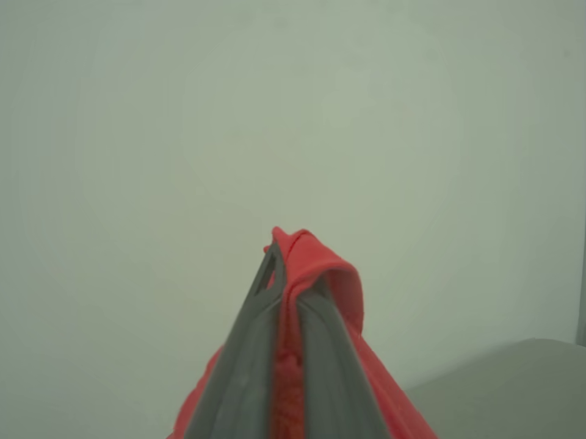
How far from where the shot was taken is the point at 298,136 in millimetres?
440

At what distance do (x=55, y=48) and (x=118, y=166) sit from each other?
5.42 inches

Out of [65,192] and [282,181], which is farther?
[282,181]

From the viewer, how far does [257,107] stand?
0.419 m

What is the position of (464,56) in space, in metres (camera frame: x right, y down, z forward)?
(0.294, -0.281, 0.514)

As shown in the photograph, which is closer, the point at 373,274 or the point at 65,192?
the point at 65,192

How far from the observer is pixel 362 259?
48.8 centimetres

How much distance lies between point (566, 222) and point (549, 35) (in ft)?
1.591

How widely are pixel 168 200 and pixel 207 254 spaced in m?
0.087

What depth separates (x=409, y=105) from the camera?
1.618ft

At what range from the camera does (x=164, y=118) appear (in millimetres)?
382

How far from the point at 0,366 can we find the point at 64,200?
0.691 ft

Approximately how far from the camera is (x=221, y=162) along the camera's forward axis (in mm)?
410

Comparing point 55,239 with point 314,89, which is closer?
point 55,239

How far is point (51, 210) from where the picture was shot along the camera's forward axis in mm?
343

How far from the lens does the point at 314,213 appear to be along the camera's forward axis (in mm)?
455

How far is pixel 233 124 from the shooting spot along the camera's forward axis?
1.347 feet

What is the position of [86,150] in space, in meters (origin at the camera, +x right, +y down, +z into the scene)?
(-0.239, -0.080, 0.353)

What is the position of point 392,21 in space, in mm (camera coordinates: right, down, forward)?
(155, -310, 476)

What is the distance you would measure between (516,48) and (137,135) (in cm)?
72.1

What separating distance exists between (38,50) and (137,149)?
137 millimetres
